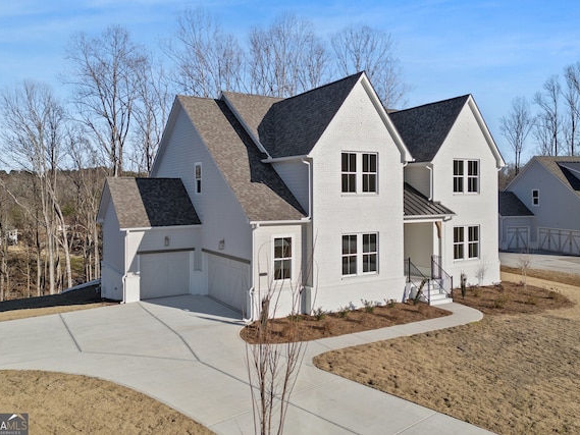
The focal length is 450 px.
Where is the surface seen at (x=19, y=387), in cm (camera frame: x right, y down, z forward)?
(-575, 362, 947)

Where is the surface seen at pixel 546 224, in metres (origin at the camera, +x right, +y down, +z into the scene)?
(21.77, 0.60, 37.78)

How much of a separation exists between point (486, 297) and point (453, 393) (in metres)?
11.3

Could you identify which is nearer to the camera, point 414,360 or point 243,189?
point 414,360

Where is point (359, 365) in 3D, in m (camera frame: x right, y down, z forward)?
(1.74, 3.71, 11.18)

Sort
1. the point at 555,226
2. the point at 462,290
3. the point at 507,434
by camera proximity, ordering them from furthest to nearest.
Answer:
the point at 555,226
the point at 462,290
the point at 507,434

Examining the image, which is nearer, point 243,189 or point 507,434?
point 507,434

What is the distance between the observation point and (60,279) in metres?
41.2

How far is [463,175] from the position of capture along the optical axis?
21.7 m

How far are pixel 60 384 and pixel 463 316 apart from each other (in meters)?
13.2

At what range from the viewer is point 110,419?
8106mm

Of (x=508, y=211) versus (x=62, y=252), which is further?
(x=62, y=252)

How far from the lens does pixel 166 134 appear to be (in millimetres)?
22070

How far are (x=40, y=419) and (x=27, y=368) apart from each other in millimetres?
3247

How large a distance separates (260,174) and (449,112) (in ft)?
34.2

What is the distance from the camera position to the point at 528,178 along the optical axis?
39.8 metres

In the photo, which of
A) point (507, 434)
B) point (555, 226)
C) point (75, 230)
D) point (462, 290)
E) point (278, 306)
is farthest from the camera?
point (75, 230)

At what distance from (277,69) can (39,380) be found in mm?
35229

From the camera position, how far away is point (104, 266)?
21599 millimetres

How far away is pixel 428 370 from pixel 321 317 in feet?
16.3

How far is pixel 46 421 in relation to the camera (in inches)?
313

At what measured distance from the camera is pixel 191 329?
14.2 meters

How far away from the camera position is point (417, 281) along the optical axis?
751 inches
